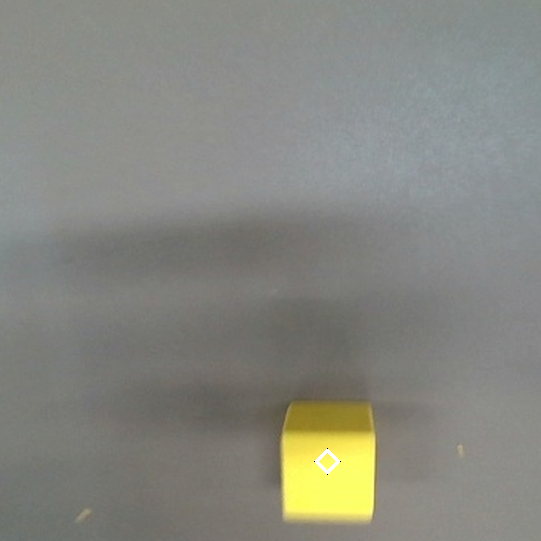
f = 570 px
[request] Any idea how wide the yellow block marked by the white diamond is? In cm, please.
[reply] 5.0 centimetres.
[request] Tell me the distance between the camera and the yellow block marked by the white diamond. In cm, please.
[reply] 29.8 centimetres.
